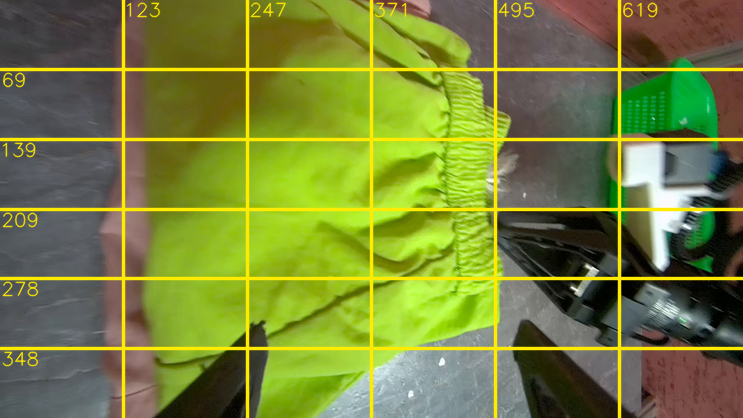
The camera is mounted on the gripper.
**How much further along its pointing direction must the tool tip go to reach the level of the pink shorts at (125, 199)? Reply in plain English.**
Looks like 8.4 cm.

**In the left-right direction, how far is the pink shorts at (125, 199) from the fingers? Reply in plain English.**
That's 15.7 cm left.

